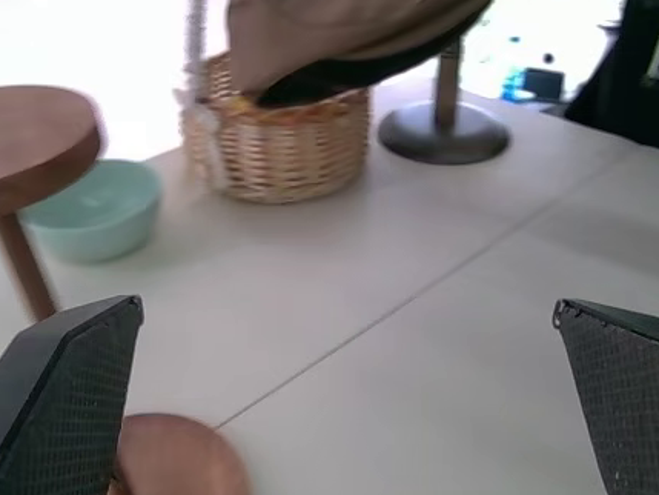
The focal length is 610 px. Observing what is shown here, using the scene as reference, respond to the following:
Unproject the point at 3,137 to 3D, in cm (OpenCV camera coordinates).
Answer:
(-11.0, -3.7, 19.9)

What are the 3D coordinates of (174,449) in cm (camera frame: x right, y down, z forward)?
(-9.9, 12.9, 37.4)

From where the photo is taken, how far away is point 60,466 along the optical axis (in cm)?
6.7

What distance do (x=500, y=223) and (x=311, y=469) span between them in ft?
1.078

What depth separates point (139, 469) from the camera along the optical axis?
1.188ft

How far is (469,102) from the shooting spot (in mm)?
852

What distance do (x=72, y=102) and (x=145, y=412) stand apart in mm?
244

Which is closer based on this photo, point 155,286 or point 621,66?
point 155,286

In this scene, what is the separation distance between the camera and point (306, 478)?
14.46 inches

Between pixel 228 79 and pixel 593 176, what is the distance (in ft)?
1.368

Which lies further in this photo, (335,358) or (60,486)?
(335,358)

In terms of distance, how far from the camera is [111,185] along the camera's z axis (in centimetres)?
61.1

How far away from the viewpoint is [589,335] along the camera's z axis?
0.317 ft

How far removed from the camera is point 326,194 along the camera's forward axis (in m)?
0.635

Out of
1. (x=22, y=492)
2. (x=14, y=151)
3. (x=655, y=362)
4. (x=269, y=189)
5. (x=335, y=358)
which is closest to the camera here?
(x=22, y=492)

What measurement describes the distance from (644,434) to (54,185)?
0.175m

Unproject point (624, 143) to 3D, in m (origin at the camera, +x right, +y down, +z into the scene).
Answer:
(0.351, -0.123, 0.745)

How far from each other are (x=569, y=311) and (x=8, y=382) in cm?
8.7

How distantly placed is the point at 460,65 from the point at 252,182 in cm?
28.5

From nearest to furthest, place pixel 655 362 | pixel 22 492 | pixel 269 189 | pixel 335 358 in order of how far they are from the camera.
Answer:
pixel 22 492 < pixel 655 362 < pixel 335 358 < pixel 269 189

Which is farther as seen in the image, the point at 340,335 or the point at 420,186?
the point at 420,186

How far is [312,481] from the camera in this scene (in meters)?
0.365

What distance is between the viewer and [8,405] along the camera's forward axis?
6.2 centimetres
